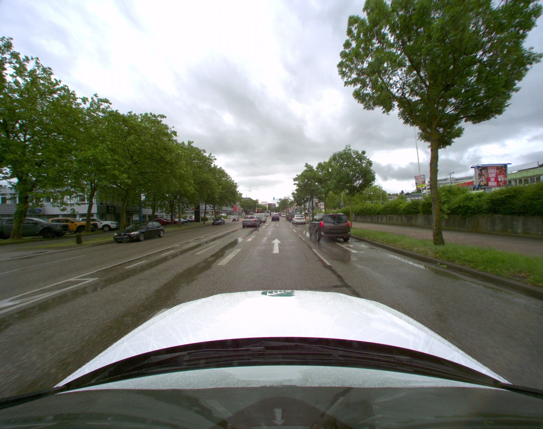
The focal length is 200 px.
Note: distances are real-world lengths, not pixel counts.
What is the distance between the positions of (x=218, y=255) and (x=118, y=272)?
3.02m

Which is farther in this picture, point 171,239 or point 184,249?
point 171,239

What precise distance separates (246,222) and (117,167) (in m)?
13.7

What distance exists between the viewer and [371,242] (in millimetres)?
10650

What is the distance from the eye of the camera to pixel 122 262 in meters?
7.14

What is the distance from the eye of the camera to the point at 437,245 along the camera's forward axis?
6.86 metres

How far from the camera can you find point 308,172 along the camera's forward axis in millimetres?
23712

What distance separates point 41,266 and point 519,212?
789 inches

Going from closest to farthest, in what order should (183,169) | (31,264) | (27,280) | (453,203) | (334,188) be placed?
(27,280)
(31,264)
(453,203)
(334,188)
(183,169)

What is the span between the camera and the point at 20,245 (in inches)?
550

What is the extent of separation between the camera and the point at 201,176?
2832 cm

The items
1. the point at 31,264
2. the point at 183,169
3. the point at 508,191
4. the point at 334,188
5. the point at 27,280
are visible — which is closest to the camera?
the point at 27,280

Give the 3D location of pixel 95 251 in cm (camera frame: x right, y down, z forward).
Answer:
(-942, 196, 1064)

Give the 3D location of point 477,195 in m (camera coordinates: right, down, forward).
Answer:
(11.89, -1.03, 11.94)

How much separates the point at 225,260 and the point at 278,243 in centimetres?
424

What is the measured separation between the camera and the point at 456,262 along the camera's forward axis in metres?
5.69

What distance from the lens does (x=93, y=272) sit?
5.78 metres

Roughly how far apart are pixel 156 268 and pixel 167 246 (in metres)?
5.06

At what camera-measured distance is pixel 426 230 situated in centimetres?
1323

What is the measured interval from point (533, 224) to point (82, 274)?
17.3 m

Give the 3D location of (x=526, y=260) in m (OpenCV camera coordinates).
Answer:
(5.60, 1.03, 4.52)

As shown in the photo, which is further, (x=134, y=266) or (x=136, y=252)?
(x=136, y=252)

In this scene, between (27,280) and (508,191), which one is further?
(508,191)
